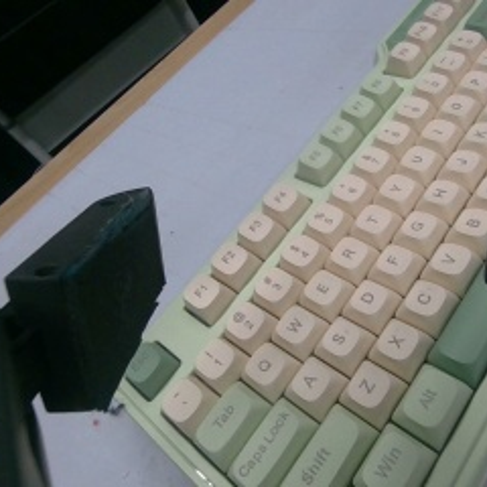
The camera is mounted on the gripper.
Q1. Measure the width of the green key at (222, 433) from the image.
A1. 0.7 in

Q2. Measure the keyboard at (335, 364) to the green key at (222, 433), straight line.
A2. 1.9 in

